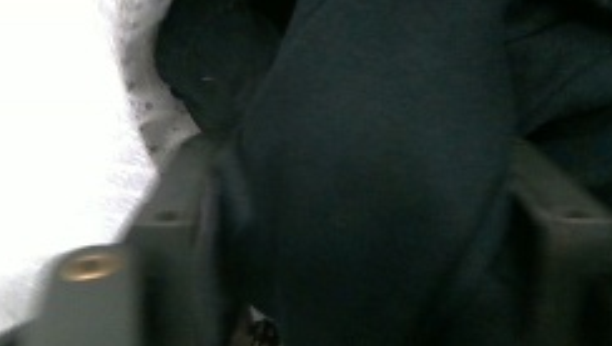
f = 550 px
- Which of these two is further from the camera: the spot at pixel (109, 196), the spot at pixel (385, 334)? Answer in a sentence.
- The more distant is the spot at pixel (109, 196).
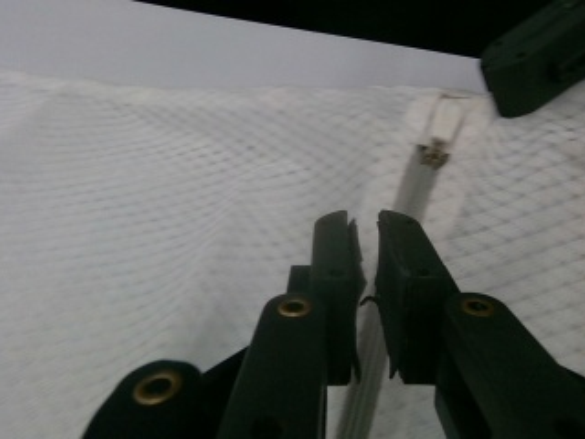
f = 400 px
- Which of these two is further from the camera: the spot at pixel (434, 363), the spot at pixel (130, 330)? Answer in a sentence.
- The more distant is the spot at pixel (130, 330).
